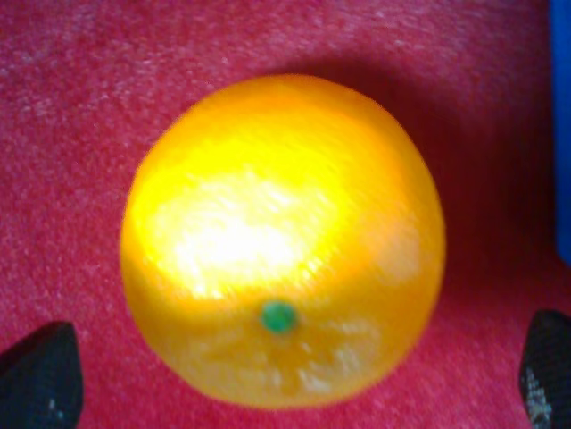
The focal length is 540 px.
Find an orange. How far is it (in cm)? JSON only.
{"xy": [282, 234], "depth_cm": 9.8}
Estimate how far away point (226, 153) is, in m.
0.103
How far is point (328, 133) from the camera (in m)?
0.104
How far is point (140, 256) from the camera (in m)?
0.107
